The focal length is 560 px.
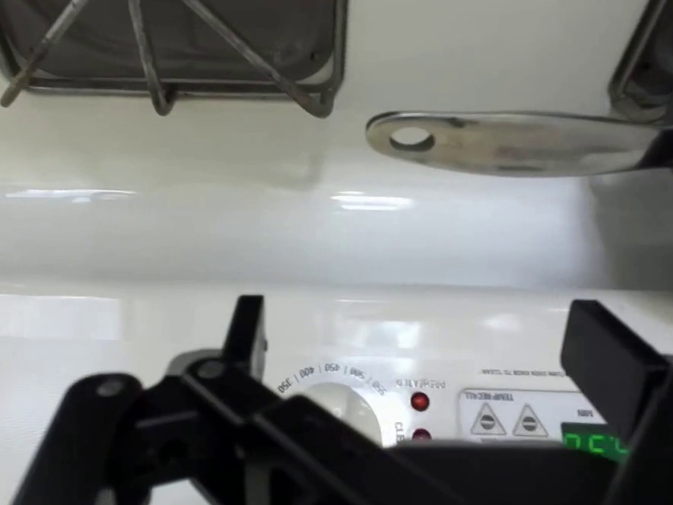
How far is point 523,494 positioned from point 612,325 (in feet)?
0.231

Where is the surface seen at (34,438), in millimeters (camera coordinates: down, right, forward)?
(91, -148, 265)

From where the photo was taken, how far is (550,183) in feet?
1.364

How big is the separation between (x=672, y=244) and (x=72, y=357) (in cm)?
39.1

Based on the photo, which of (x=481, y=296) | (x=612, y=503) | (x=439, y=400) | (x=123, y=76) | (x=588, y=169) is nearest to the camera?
(x=612, y=503)

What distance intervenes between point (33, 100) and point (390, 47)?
24.1 centimetres

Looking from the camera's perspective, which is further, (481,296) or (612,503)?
(481,296)

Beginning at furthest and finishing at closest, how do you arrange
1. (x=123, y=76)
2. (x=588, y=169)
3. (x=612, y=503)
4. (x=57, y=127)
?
(x=57, y=127)
(x=123, y=76)
(x=588, y=169)
(x=612, y=503)

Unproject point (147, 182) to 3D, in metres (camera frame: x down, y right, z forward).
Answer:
(-0.052, -0.141, 0.410)

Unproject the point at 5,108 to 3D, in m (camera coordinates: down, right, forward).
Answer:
(-0.100, -0.229, 0.376)

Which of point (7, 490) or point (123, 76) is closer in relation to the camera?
point (7, 490)

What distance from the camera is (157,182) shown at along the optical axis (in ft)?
1.346

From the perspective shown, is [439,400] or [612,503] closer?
[612,503]

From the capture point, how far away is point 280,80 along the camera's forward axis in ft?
1.061

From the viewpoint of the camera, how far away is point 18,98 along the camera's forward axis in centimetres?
36.9

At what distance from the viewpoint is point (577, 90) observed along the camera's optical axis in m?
0.380

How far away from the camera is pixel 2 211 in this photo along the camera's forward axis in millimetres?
402

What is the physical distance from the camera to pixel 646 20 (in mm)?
344

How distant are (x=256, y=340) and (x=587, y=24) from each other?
0.314 metres

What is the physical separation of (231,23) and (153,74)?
0.185 feet

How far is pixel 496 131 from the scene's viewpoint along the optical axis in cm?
21.4

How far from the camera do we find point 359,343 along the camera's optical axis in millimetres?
286

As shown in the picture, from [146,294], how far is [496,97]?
0.261 m
